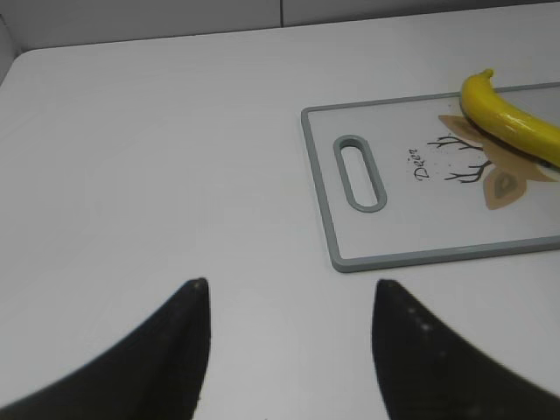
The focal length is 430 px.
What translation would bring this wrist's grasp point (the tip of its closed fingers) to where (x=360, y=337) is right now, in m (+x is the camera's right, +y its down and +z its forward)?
(0.060, 0.080, 0.227)

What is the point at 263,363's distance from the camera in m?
0.336

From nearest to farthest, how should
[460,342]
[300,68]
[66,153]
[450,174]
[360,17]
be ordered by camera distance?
[460,342] < [450,174] < [66,153] < [300,68] < [360,17]

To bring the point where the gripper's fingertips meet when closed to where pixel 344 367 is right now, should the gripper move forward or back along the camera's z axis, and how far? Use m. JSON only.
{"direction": "forward", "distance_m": 0.212}

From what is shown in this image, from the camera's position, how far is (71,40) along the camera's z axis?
2.113 feet

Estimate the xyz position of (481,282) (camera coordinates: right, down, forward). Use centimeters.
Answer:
(17.2, 7.4, 37.5)

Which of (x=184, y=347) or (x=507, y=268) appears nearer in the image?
(x=184, y=347)

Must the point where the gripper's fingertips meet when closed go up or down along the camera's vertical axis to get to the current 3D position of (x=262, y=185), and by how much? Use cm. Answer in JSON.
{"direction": "up", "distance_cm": 4.5}

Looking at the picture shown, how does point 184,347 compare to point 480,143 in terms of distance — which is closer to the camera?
point 184,347

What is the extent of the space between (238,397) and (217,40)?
0.504 meters

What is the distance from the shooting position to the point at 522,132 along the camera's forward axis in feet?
1.451

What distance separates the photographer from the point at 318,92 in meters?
0.555

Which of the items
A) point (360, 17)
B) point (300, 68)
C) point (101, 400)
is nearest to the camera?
point (101, 400)

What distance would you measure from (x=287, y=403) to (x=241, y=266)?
0.123 metres

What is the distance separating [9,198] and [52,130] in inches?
4.17

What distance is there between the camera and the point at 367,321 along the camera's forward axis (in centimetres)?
35.5

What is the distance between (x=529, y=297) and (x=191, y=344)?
35.4cm

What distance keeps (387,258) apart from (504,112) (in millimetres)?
214

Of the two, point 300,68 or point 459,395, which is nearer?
point 459,395

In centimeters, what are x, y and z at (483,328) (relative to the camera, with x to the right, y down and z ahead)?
(16.1, 10.6, 34.9)

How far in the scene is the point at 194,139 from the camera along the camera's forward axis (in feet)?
1.655

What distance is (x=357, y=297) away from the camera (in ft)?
1.211

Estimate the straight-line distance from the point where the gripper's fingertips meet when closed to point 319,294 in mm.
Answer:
259

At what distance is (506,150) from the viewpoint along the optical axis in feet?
1.530

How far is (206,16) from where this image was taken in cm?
64.2

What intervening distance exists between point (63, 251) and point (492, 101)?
465 mm

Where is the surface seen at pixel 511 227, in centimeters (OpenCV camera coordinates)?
(21.3, 2.9, 40.3)
